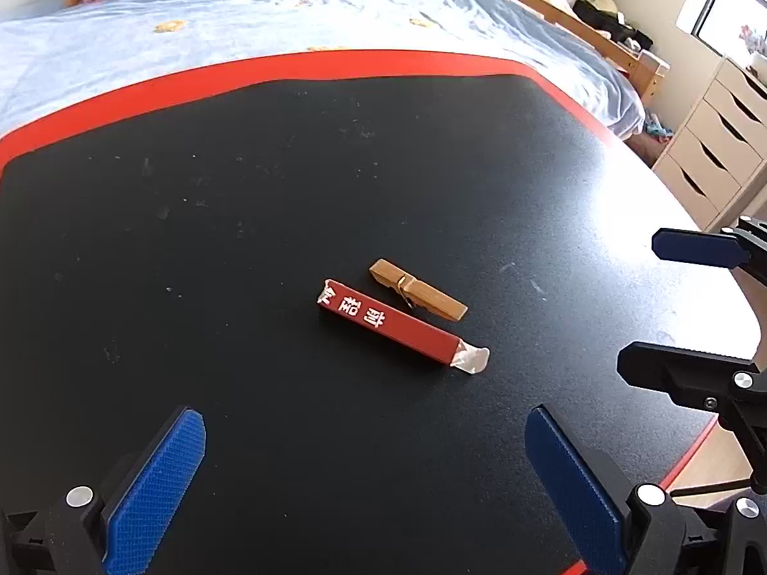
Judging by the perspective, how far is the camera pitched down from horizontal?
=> 54°
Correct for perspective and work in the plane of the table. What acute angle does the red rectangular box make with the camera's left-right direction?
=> 19°
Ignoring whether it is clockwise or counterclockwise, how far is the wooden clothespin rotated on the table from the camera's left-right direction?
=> 36°
